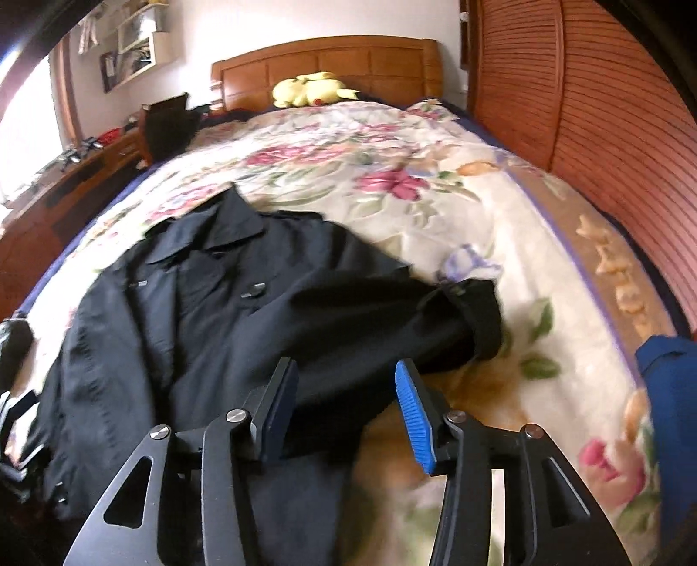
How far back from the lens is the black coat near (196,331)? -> 9.3 inches
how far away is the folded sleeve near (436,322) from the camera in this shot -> 7.8 inches
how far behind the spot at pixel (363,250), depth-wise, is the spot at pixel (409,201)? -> 4.9 inches
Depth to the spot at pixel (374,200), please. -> 17.1 inches
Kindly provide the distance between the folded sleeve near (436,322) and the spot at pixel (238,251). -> 10.0 inches
